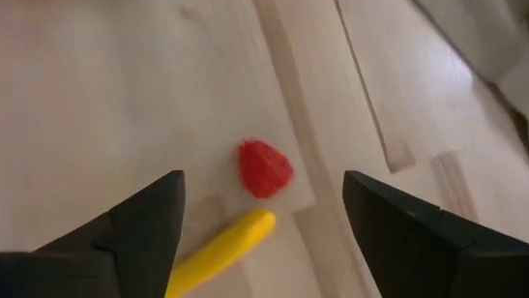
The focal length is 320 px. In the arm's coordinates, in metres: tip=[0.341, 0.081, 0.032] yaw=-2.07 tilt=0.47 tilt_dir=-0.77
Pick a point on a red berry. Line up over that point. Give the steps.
Red berry: pixel (264, 169)
Spot straight below the gripper: (258, 179)
Gap right in the picture ≈ 0.003 m
Gap up in the picture ≈ 0.004 m
Picture right, in the arm's axes = (cos(yaw), sin(yaw)) = (cos(-2.07), sin(-2.07)) = (-0.479, -0.878)
Picture up, in the arm's axes = (-sin(yaw), cos(yaw)) = (0.878, -0.479)
Move = gap right × picture right + gap up × picture up = 0.003 × (-0.479, -0.878) + 0.004 × (0.878, -0.479) = (0.002, -0.005) m
Target = tip + move = (0.341, 0.081) + (0.002, -0.005) = (0.343, 0.076) m
Length of the move = √(0.002² + (-0.005)²) = 0.005 m
Lined up to begin with (within 0.02 m)? 0.005 < 0.02, so yes
